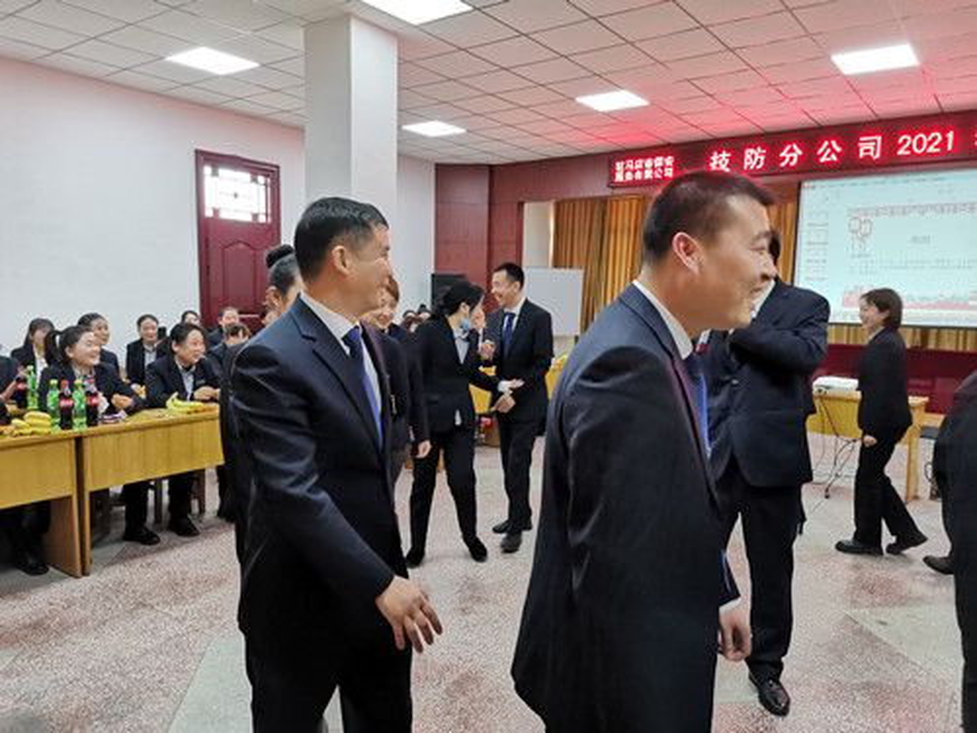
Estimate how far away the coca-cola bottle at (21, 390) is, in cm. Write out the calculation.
Opposite edges: (21, 367), (19, 408)
Real size ≈ 25.6 cm
Size in pixels = √((21 − 19)² + (408 − 367)²) = 41 px
Focal length ≈ 730 px
Depth = focal length × real size ÷ size in pixels = 730 × 25.6 ÷ 41 = 455.8 cm
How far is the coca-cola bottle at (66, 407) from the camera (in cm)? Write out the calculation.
Opposite edges: (66, 379), (65, 429)
Real size ≈ 26.2 cm
Size in pixels = √((66 − 65)² + (429 − 379)²) = 50 px
Depth = focal length × real size ÷ size in pixels = 730 × 26.2 ÷ 50 = 382.5 cm
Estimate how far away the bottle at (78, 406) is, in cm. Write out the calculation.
Opposite edges: (78, 377), (79, 429)
Real size ≈ 27.4 cm
Size in pixels = √((79 − 78)² + (429 − 377)²) = 52 px
Depth = focal length × real size ÷ size in pixels = 730 × 27.4 ÷ 52 = 384.7 cm
